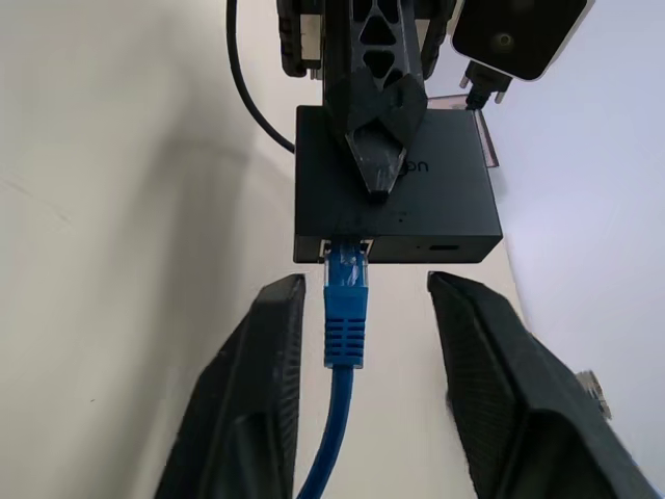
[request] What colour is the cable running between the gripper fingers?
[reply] The cable is blue.
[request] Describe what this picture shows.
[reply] A wrist view of two dark gripper fingers on either side of a blue network cable plugged into a black box, with another black gripper-like part over the box and a pale surface behind.
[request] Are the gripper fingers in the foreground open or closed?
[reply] They're open, with a clear gap between them.
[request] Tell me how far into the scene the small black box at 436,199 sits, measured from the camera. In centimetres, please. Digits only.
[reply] 11.2
